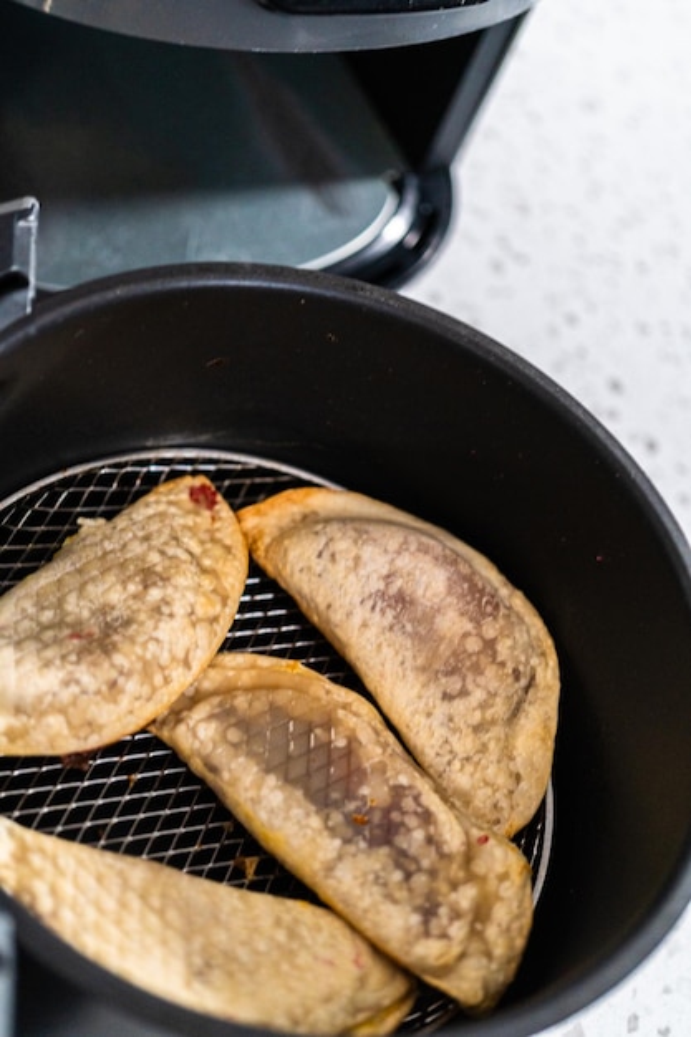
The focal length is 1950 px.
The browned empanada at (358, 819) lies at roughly 52 cm from the camera.
